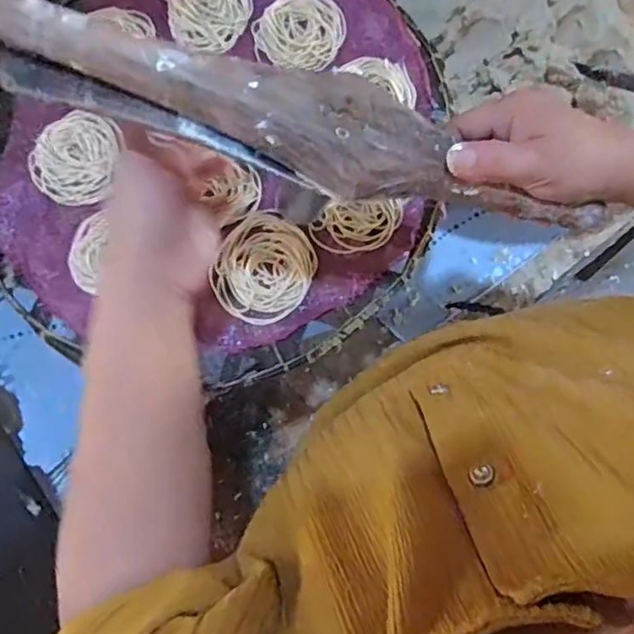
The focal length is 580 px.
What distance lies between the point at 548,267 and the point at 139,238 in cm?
46.5

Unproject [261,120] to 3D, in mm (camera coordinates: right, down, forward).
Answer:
(-24, -98, 287)

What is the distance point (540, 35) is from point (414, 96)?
306 millimetres

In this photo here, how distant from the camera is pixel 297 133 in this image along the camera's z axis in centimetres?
28.9

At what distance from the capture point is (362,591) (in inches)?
9.89

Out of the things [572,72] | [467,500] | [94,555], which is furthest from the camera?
[572,72]

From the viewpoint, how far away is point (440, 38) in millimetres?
690

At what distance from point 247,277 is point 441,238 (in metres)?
0.29

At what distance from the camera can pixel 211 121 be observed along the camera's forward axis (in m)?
0.29

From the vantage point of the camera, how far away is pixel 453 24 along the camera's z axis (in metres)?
0.68

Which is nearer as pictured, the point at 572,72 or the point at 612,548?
the point at 612,548

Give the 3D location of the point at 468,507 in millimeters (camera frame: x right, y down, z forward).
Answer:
(69, 83, 257)

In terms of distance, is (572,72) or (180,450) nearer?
(180,450)

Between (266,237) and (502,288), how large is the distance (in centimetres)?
30.2

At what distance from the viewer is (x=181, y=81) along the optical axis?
282 mm

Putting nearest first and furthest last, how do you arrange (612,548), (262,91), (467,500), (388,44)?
(612,548) < (467,500) < (262,91) < (388,44)

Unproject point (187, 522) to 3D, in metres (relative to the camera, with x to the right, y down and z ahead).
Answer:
(-0.070, 0.118, 0.360)

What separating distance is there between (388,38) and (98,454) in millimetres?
377

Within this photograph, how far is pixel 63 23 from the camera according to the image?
0.27 meters

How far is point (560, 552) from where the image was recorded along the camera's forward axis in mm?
223

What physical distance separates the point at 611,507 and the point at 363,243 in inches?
10.54

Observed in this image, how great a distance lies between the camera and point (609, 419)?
25.2 cm

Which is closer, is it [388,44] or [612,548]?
[612,548]
